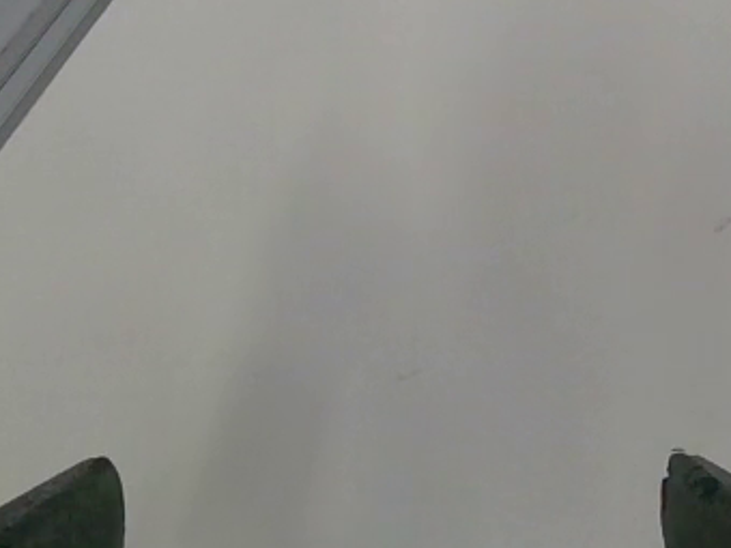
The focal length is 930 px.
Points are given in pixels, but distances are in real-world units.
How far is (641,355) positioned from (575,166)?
7.7 cm

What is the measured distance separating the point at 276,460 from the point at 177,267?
0.076 m

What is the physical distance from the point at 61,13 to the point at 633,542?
1.058ft

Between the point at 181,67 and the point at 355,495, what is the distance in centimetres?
18.3

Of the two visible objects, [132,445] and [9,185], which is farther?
[9,185]

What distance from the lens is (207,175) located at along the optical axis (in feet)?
1.037

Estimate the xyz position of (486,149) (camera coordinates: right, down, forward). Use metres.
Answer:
(0.042, -0.042, 0.319)

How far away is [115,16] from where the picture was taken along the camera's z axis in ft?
1.210

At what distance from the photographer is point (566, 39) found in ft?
1.160

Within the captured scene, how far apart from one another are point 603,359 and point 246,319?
10.6 cm

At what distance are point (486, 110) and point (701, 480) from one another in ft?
0.722

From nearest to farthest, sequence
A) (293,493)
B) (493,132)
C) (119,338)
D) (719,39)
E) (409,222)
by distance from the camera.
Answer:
(293,493)
(119,338)
(409,222)
(493,132)
(719,39)

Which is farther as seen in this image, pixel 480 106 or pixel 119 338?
pixel 480 106

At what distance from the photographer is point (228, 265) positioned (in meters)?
0.293

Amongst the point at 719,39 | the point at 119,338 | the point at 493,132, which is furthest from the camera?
the point at 719,39

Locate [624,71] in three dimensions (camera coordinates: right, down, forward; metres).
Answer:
(0.094, -0.073, 0.341)

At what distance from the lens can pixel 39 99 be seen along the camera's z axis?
34.1 cm

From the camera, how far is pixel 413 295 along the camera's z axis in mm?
283

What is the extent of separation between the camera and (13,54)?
1.308ft

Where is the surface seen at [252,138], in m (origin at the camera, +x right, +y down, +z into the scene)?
(-0.039, -0.046, 0.326)

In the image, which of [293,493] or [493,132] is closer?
[293,493]

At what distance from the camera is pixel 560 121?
1.073 ft

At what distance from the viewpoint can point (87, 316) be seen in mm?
282
